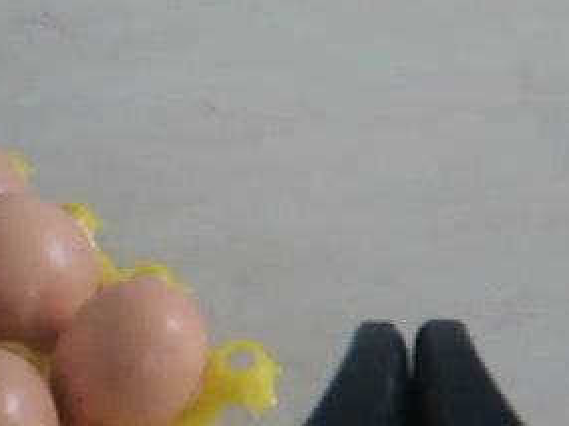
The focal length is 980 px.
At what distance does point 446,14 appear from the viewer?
1.706ft

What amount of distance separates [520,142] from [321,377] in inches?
5.97

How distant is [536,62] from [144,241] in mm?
208

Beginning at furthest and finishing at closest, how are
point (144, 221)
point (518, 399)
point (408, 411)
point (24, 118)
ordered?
point (24, 118), point (144, 221), point (518, 399), point (408, 411)

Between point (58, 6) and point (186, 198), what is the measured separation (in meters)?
0.22

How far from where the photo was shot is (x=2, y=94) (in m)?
0.51

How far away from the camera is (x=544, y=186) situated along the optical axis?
39.3 cm

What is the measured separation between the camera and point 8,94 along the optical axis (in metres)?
0.51

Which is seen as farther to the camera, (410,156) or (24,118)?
(24,118)

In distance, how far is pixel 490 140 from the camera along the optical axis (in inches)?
16.65

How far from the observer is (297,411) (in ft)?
1.05

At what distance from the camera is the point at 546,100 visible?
44.3cm

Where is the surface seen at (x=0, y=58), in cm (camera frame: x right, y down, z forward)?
(-14.8, -8.2, 53.9)

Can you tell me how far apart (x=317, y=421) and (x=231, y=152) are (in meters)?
0.35

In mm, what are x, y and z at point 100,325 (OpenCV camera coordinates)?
(-47, 29, 271)

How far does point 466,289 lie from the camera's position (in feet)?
1.16

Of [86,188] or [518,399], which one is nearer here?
[518,399]

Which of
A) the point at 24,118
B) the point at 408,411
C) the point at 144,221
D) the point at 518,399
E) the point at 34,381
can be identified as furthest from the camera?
the point at 24,118

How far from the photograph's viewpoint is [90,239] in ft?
1.01

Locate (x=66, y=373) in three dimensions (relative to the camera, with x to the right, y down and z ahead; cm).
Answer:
(-5.6, 4.1, 27.4)

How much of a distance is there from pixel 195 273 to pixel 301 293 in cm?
4.3

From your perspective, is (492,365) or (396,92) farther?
(396,92)
